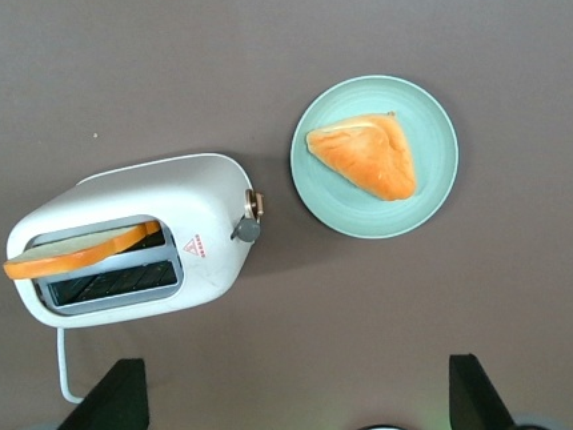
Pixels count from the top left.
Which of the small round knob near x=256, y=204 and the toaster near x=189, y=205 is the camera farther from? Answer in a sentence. The more distant is the small round knob.
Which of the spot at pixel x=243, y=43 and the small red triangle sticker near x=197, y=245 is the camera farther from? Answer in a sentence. The more distant is the spot at pixel x=243, y=43.
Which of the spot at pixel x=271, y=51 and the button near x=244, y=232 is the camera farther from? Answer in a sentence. The more distant is the spot at pixel x=271, y=51.
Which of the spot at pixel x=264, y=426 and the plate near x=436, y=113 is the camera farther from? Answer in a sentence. The more distant is the spot at pixel x=264, y=426.
